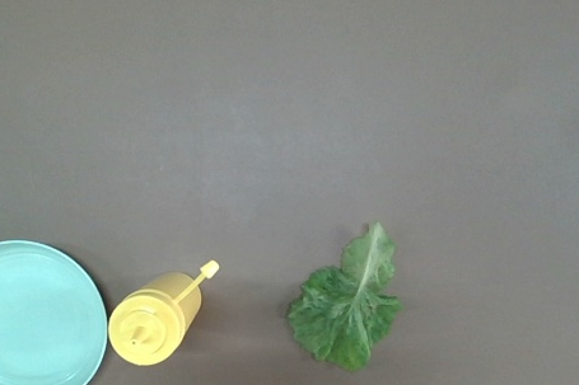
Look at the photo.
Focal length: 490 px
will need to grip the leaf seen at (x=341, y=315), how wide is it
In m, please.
0.106 m
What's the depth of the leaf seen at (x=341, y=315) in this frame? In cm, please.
56.9 cm
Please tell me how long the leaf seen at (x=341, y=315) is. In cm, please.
16.2 cm
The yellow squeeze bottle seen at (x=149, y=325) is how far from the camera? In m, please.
0.408 m
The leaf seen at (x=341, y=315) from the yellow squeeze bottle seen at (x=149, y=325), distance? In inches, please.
9.7 in
